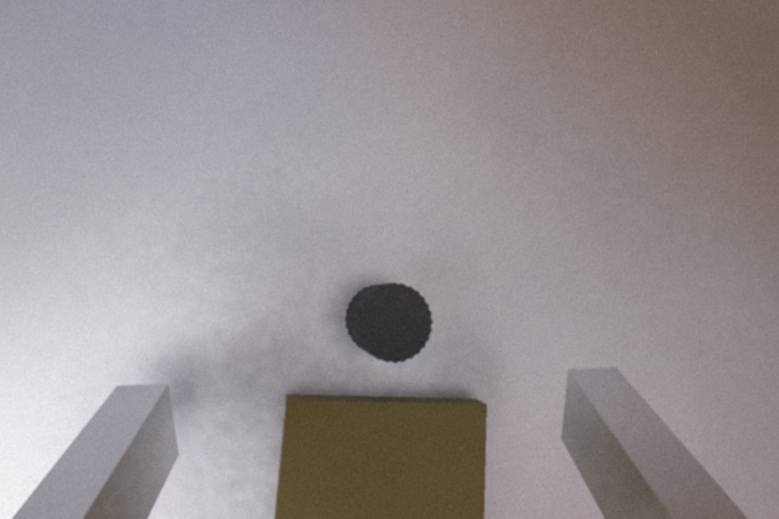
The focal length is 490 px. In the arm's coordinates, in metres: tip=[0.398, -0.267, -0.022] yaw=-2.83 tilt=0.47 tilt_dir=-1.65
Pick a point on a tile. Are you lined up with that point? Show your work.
Tile: at (381, 457)
Going straight down, the gripper lands at: (353, 388)
Gap right in the image ≈ 0.007 m
Gap up in the image ≈ -0.018 m
Image right, in the arm's axes = (cos(yaw), sin(yaw)) = (cos(-2.83), sin(-2.83)) = (-0.952, -0.307)
Image up, in the arm's axes = (-sin(yaw), cos(yaw)) = (0.307, -0.952)
Move = gap right · image right + gap up · image up = 0.007 · (-0.952, -0.307) + (-0.018) · (0.307, -0.952) = (-0.012, 0.015) m
Goal = tip + move = (0.398, -0.267) + (-0.012, 0.015) = (0.386, -0.252) m
Length of the move = √((-0.012)² + 0.015²) = 0.019 m
Lined up (within 0.02 m)? 0.019 < 0.02, so yes
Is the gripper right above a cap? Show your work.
Cap: at (389, 322)
Going straight down, the gripper lands at: (353, 388)
Gap right in the image ≈ 0.008 m
Gap up in the image ≈ 0.021 m
Image right, in the arm's axes = (cos(yaw), sin(yaw)) = (cos(-2.83), sin(-2.83)) = (-0.952, -0.307)
Image up, in the arm's axes = (-sin(yaw), cos(yaw)) = (0.307, -0.952)
Move = gap right · image right + gap up · image up = 0.008 · (-0.952, -0.307) + 0.021 · (0.307, -0.952) = (-0.001, -0.022) m
Goal = tip + move = (0.398, -0.267) + (-0.001, -0.022) = (0.397, -0.289) m
Length of the move = √((-0.001)² + (-0.022)²) = 0.022 m
Lined up (within 0.02 m)? 0.022 ≥ 0.02, so no
